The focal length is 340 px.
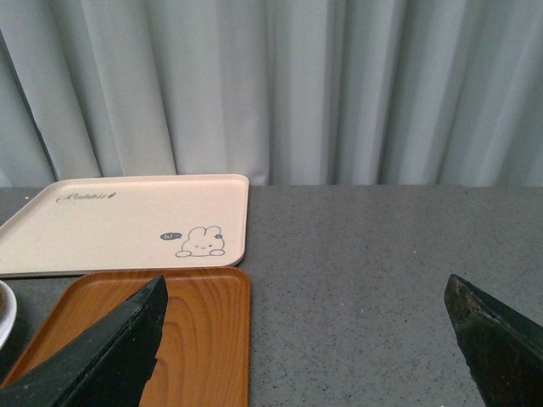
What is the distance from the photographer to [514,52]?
534 millimetres

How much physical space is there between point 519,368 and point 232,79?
0.549 m

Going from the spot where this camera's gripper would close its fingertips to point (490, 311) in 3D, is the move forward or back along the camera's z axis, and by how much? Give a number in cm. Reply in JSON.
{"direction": "back", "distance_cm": 1.9}

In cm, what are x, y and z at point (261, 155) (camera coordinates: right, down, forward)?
(-2.0, -9.7, 63.3)

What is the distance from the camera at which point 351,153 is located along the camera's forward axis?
64.6 cm

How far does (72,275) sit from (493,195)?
69.1 centimetres

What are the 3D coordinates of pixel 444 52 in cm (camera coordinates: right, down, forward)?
(27.5, -24.8, 53.5)

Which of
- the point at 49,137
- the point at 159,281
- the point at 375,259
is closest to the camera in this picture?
the point at 159,281

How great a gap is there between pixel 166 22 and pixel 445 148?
1.761ft

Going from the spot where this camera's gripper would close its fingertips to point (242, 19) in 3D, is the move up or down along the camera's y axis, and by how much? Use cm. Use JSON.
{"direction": "up", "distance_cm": 30.6}

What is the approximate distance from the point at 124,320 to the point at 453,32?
0.618 meters

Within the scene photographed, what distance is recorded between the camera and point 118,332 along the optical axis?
0.074 m

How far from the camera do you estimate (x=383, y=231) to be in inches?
20.19

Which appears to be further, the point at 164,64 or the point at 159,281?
the point at 164,64

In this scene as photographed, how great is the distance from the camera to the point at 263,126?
0.602 m

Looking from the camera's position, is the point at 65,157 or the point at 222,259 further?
the point at 65,157

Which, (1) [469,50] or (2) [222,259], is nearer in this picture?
(2) [222,259]

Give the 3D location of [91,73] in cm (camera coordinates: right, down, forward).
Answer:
(-30.0, -22.2, 55.4)

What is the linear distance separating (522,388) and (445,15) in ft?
1.926

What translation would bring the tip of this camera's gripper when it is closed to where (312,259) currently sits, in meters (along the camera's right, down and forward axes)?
(0.047, 0.048, 0.362)

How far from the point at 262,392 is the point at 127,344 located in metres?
0.267

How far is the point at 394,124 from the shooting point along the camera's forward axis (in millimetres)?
628

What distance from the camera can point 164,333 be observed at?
1.170ft

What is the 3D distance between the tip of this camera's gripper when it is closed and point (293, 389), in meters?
0.252

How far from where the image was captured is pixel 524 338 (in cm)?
7.3

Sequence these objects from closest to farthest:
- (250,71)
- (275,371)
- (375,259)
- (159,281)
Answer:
(159,281) < (275,371) < (375,259) < (250,71)

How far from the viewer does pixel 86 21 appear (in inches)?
19.10
